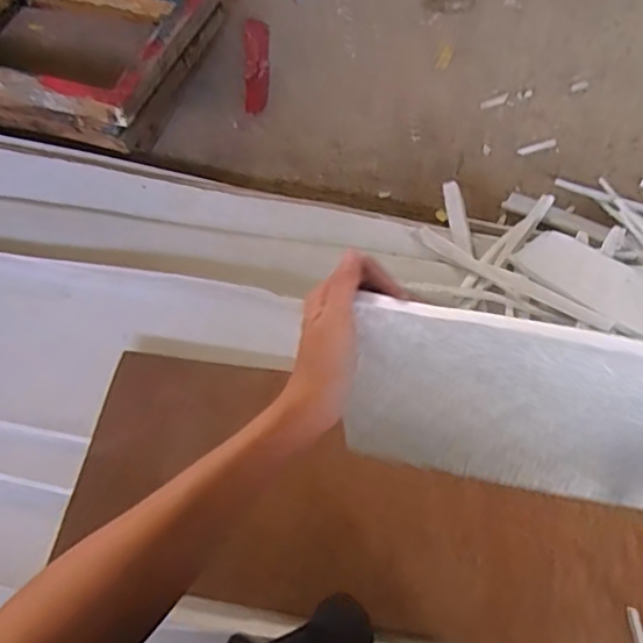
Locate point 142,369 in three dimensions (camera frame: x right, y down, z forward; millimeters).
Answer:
(-193, 50, 713)

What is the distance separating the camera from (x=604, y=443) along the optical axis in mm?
425

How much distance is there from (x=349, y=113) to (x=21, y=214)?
51.7 cm

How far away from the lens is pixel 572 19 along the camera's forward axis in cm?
110.2

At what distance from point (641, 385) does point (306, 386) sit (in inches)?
7.75

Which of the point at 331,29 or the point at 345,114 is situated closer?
the point at 345,114

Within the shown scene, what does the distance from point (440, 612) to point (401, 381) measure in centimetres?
25.7

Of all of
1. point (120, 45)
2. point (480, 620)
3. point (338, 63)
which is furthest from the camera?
point (120, 45)

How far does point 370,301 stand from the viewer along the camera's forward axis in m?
0.406

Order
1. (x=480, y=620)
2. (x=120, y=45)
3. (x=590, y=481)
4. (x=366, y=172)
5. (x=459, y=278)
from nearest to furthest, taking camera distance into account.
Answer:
(x=590, y=481)
(x=480, y=620)
(x=459, y=278)
(x=366, y=172)
(x=120, y=45)

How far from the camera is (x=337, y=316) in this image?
0.398 m

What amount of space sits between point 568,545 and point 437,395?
0.246 metres

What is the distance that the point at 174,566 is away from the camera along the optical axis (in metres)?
0.366

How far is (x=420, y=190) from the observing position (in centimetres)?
96.3

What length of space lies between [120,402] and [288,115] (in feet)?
1.887

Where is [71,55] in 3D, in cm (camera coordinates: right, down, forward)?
(-49.7, -53.1, 127.0)

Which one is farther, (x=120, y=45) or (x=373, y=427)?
(x=120, y=45)

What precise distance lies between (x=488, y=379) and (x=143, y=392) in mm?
420

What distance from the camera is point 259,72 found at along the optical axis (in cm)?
110.3

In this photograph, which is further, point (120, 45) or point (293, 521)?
point (120, 45)

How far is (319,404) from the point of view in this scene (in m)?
0.398

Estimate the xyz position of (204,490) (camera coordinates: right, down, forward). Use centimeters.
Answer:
(-6.5, 9.3, 37.1)

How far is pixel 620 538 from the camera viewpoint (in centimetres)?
57.9
